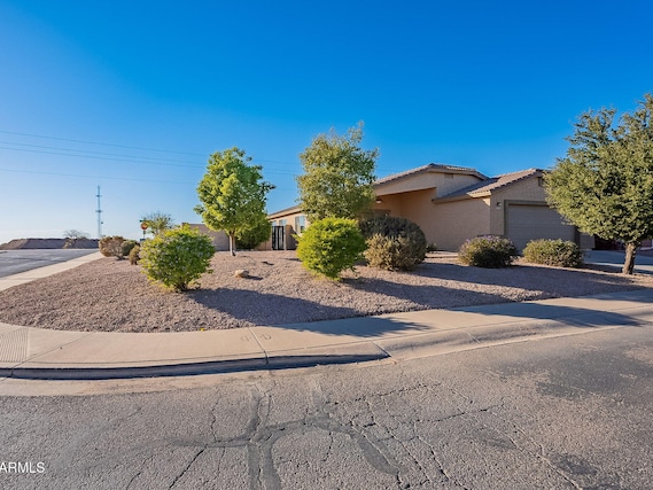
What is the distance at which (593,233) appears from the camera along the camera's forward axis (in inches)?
500

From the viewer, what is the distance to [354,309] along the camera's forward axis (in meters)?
7.54

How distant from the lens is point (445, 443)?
3041 mm

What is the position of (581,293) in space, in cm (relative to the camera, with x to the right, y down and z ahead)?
(669, 127, 981)

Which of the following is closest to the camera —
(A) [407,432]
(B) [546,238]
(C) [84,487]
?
(C) [84,487]

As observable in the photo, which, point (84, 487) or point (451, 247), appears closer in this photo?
point (84, 487)

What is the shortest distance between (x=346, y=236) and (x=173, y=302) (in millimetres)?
4169

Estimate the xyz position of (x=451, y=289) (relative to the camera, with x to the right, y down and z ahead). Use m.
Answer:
(3.13, 1.12, 9.35)

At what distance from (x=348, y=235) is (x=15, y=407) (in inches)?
273

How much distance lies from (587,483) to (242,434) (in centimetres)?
257

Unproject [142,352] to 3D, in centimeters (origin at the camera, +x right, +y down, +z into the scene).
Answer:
(-246, 144, 504)

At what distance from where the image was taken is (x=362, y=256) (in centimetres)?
999

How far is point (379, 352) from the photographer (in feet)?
17.3

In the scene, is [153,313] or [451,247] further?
[451,247]

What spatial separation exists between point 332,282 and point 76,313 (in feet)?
17.9

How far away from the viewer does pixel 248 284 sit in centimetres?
949

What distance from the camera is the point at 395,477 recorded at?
2616mm

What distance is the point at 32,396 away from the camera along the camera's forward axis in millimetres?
3960

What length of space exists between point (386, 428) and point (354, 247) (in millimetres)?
6207

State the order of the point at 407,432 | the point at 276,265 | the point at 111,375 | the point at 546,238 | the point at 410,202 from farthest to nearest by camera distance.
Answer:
the point at 410,202 → the point at 546,238 → the point at 276,265 → the point at 111,375 → the point at 407,432

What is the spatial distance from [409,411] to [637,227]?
12120 millimetres

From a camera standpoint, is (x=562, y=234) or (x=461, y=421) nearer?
(x=461, y=421)

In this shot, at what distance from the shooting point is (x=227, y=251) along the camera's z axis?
20.8 meters
